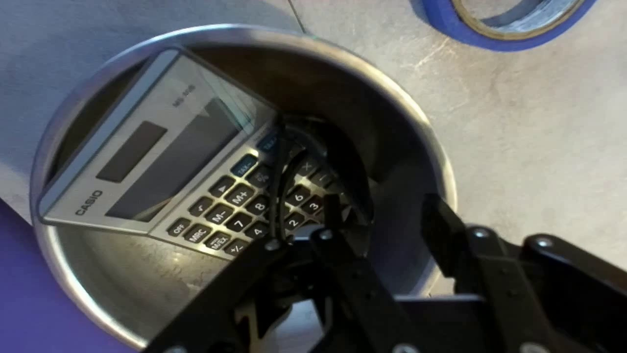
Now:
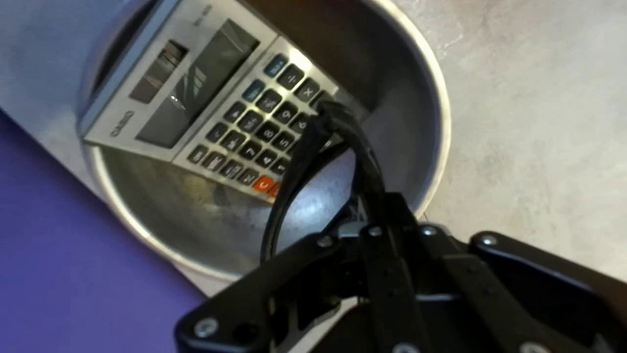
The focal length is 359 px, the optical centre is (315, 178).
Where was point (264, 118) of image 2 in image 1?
[256, 192]
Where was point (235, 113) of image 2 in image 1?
[222, 188]
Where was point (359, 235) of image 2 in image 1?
on the gripper
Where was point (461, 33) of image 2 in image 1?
[467, 97]
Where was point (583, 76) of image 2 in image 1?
[598, 144]
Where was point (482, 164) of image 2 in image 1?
hidden
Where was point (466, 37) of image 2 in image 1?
[472, 102]
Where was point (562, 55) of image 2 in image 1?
[576, 122]
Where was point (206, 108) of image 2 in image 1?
[188, 183]
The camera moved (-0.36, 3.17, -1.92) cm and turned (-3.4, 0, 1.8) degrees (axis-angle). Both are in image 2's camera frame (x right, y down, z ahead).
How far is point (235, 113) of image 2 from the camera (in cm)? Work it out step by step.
Same point in image 1: (222, 188)
Lens distortion: small
With the camera's turn undone = (222, 188) rotated by (3.4, 0, -1.8) degrees = (222, 170)
Parallax in y = 170 − 113 = 57 px
Pixels from centre = 170 − 178 = -8 px
Depth = (focal length × move down − pixels from centre × move ahead) / parallax = (359 × 3.17 − (-8) × (-1.92)) / 57 = (1138.03 − 15.36) / 57 = 1122.67 / 57 = 19.7 cm
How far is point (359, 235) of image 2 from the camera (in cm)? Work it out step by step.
Same point in image 1: it moves with the camera, so can't triangulate
Depth ≈ 12.8 cm
